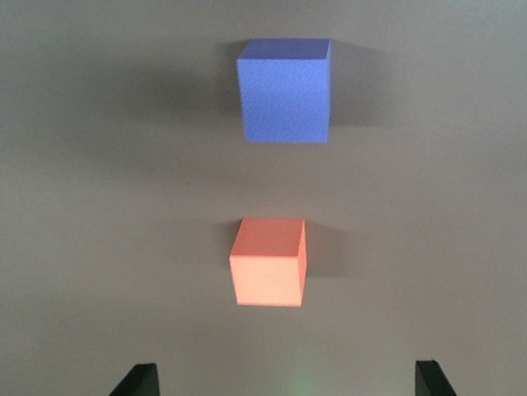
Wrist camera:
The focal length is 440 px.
From the image, the width of the blue block is estimated at 6.1 centimeters.
